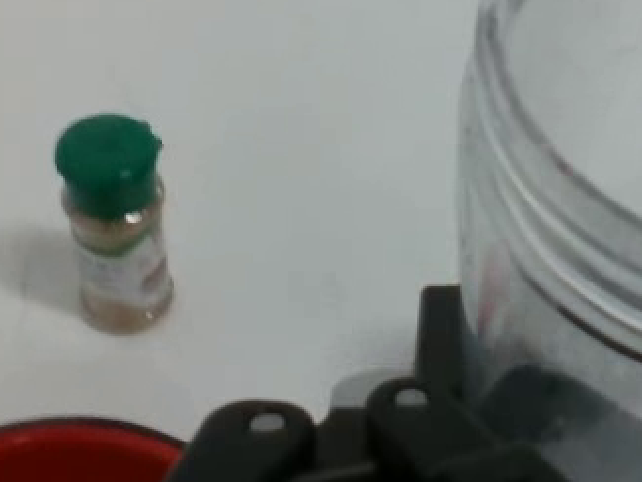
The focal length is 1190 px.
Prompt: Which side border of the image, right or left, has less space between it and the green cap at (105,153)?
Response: left

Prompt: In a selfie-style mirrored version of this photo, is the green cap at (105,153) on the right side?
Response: yes

